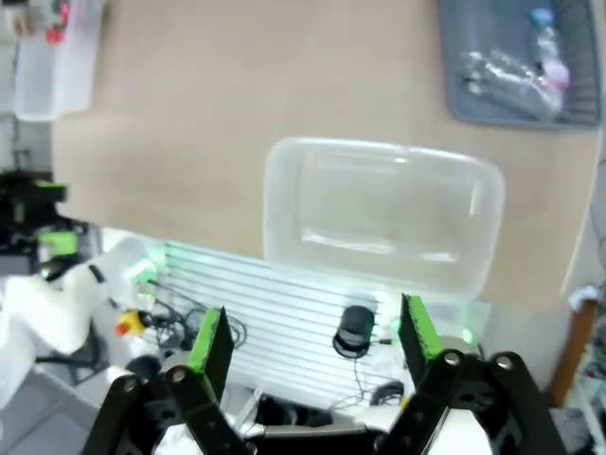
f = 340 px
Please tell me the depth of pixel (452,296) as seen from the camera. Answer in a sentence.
Pixel (452,296) appears at a camera distance of 46.3 cm.

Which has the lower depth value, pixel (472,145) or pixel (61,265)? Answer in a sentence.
Of pixel (472,145) and pixel (61,265), the lower depth value goes to pixel (472,145).

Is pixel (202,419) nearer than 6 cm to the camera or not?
nope

